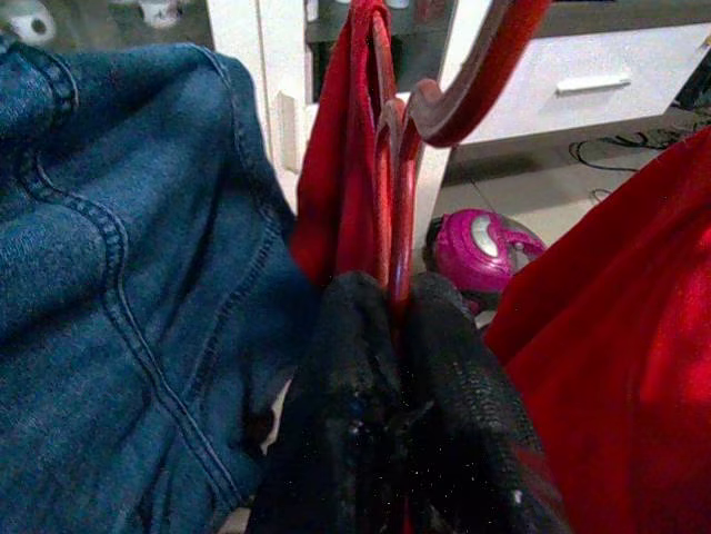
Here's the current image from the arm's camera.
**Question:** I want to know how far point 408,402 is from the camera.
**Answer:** 0.067 m.

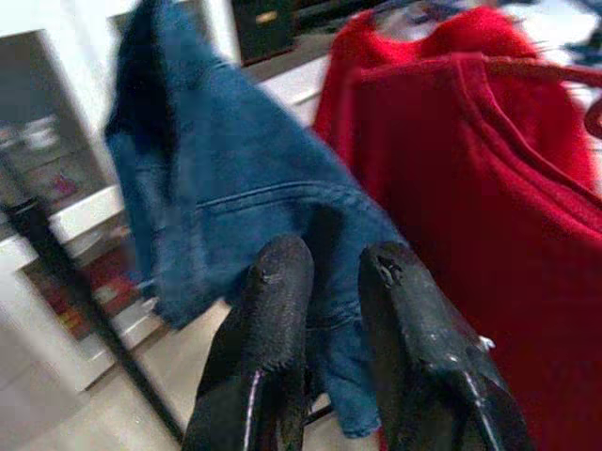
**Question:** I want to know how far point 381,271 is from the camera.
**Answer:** 0.077 m.

